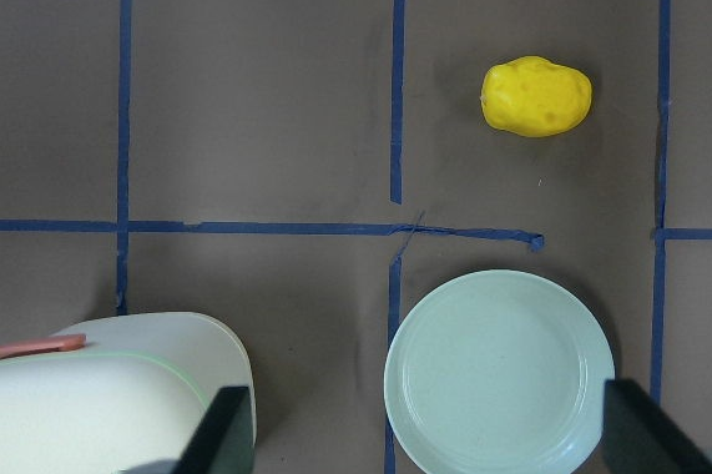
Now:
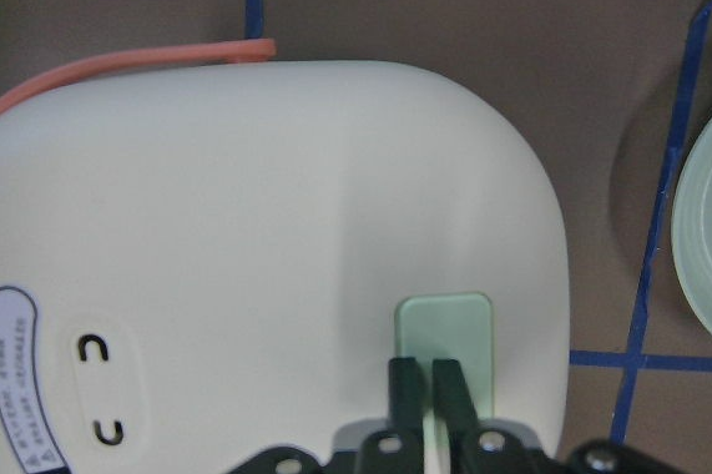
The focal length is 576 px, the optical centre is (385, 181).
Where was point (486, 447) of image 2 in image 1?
on the gripper
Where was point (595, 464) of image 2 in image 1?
on the gripper
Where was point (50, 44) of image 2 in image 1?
[0, 300]
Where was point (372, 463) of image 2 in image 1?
on the gripper
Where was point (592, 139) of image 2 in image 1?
[338, 340]
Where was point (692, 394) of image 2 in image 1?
out of view
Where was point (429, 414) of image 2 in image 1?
out of view
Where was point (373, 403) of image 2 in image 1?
out of view
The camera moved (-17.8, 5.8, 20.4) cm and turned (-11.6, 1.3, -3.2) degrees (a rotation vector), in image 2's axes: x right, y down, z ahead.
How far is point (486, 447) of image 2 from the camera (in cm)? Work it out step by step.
Match in image 1: it moves with the camera, so can't triangulate
Depth by eye ≈ 11.2 cm
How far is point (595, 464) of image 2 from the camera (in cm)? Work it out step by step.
Match in image 1: it moves with the camera, so can't triangulate
Depth by eye ≈ 10.4 cm
